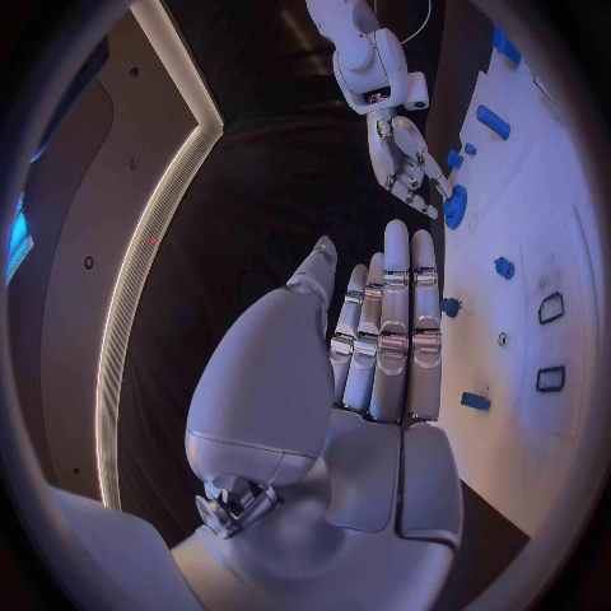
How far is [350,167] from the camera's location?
668 millimetres

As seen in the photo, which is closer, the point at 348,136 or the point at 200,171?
the point at 348,136

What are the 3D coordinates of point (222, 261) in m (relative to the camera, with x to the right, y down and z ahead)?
(-0.398, -0.169, 0.725)

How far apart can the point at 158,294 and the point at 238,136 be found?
993mm

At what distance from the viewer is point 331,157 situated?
0.701 m

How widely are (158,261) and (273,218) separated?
2.777ft

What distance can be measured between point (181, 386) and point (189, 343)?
173 mm

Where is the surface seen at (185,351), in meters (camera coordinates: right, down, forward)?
(-0.581, 0.166, 0.682)

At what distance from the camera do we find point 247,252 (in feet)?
2.305

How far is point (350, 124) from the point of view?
70.9 centimetres

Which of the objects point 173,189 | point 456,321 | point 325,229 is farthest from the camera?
point 173,189

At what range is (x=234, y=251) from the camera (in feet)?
2.362

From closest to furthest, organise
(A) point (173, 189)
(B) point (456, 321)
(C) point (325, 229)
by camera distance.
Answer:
(B) point (456, 321), (C) point (325, 229), (A) point (173, 189)

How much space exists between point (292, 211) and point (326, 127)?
0.485 m

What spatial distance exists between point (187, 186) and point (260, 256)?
2.966ft

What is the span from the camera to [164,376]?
2.241 feet

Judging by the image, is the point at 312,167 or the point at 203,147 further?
the point at 203,147

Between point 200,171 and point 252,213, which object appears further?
point 200,171

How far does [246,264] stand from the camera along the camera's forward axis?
0.692m

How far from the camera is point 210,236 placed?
77.8 cm

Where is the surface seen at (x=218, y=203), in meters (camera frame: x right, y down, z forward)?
(-0.503, -0.465, 0.818)

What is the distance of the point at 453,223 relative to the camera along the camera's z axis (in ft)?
0.670

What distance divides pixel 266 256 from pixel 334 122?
0.713 m
